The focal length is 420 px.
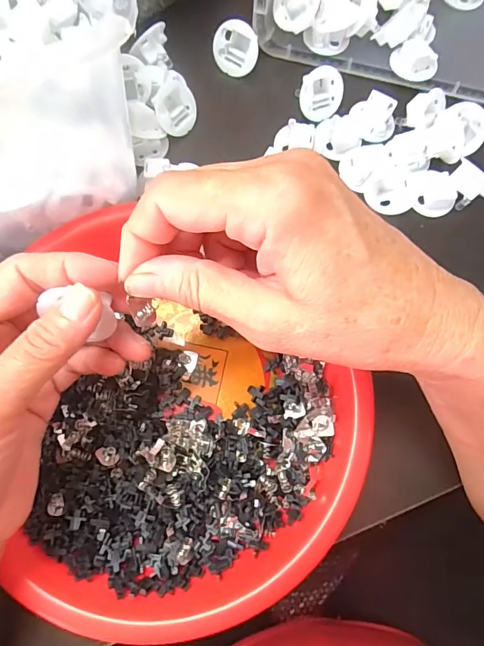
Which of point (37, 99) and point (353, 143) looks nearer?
point (37, 99)

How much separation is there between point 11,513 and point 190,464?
0.09 m

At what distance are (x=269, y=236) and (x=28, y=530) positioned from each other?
0.20 m

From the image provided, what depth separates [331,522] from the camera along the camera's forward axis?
21.8 cm

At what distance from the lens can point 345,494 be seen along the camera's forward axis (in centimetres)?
22.1

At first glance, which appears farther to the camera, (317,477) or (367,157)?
(367,157)

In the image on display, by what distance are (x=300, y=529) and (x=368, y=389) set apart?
83 mm

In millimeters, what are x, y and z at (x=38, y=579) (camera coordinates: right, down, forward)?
(-104, 130, 212)

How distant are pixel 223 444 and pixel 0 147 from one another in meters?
0.20

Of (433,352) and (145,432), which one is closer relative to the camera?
(433,352)

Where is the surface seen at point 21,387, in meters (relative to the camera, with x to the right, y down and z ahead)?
(-0.081, 0.024, 0.153)

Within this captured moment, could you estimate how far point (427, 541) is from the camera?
0.41m

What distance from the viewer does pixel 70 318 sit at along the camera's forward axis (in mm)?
160

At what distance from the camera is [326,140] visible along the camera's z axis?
11.42 inches

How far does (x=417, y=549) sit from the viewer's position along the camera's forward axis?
1.375ft

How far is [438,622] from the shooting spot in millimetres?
400

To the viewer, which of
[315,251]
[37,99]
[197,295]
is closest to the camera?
[315,251]

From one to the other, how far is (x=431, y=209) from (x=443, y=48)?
15.0 cm

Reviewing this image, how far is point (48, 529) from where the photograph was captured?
8.69 inches

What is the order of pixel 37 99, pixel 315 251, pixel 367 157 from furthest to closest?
pixel 367 157, pixel 37 99, pixel 315 251

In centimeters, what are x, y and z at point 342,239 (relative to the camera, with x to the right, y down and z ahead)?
(3.3, -2.7, 13.5)

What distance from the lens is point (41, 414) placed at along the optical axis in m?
0.20

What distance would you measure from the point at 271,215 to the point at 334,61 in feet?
0.78
